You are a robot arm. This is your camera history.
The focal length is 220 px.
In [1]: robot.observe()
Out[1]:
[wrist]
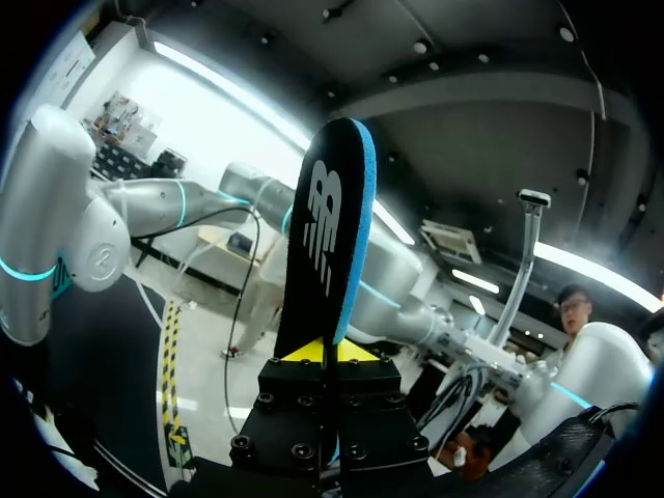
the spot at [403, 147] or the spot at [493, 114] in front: the spot at [493, 114]
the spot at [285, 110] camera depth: 8.1 feet
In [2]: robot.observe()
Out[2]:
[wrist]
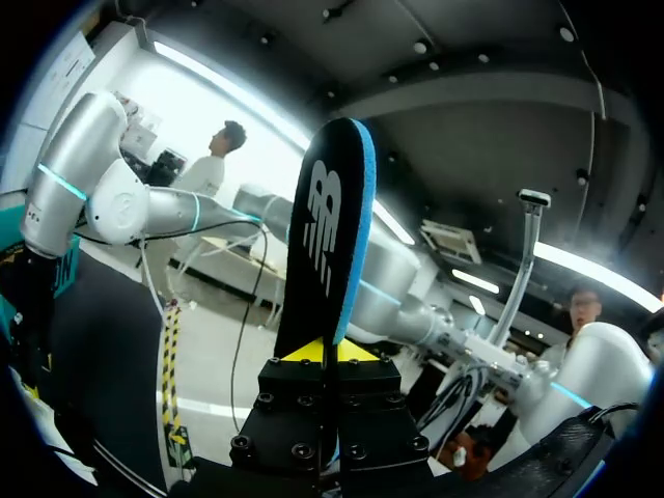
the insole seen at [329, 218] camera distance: 0.4 feet
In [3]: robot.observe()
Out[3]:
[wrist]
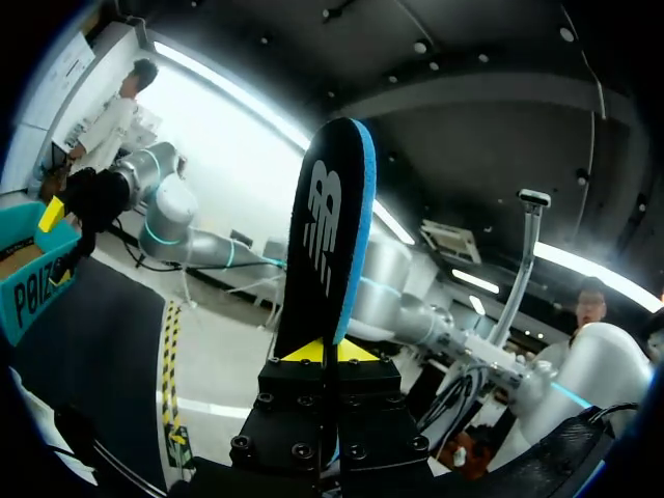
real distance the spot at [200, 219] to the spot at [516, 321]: 21.3 feet
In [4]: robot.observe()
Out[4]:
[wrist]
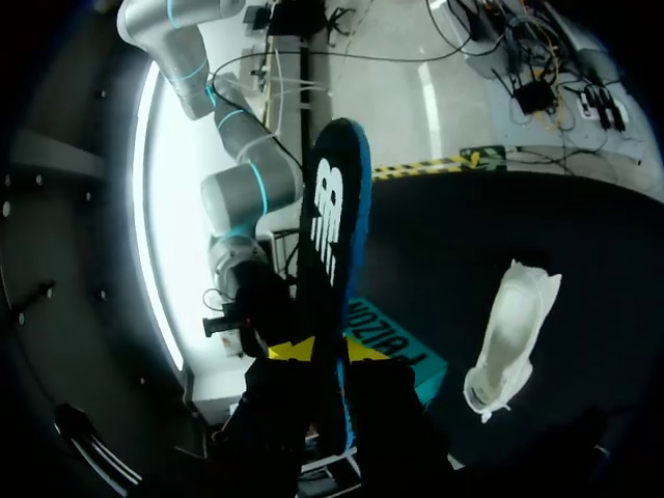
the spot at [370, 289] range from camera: 2.2 feet
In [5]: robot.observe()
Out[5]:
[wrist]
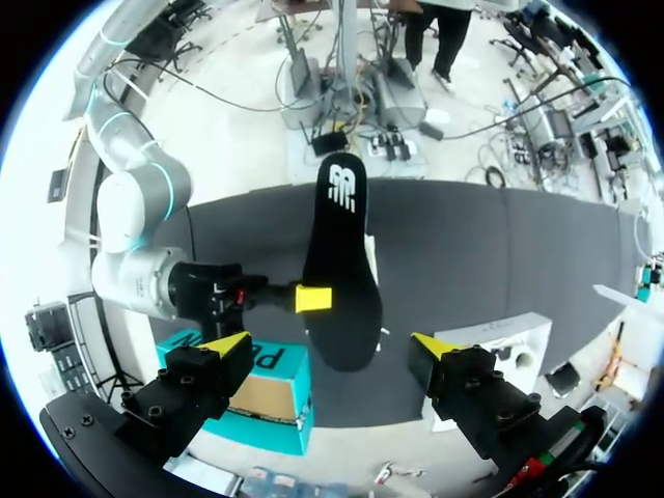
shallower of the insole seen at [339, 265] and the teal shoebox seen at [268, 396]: the insole
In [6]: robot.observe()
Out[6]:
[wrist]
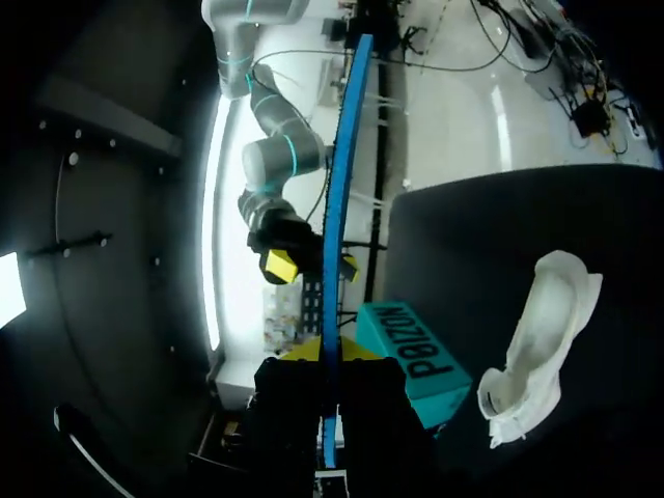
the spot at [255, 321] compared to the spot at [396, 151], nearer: the spot at [396, 151]
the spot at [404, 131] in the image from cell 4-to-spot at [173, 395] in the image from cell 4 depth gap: 3.6 feet
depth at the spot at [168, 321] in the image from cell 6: 8.7 feet
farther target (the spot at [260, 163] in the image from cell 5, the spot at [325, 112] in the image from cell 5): the spot at [260, 163] in the image from cell 5
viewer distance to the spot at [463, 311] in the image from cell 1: 18.4 feet
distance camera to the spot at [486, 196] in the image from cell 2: 8.4 feet
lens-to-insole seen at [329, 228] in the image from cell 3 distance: 0.4 feet
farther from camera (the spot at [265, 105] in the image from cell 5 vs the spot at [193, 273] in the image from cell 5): the spot at [265, 105] in the image from cell 5
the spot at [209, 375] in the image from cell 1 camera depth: 4.3 feet
